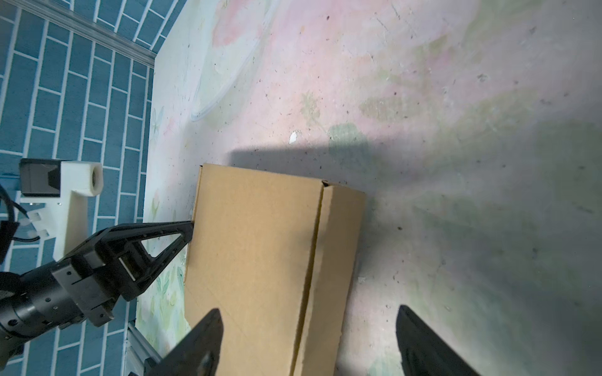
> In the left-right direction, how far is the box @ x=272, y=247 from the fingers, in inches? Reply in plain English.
0.8 in to the left, approximately.
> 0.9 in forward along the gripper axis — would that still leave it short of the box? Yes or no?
Yes.
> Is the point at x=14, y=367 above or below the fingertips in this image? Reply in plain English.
The point at x=14, y=367 appears below the fingertips in the image.
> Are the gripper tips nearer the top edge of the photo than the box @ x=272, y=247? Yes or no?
No.
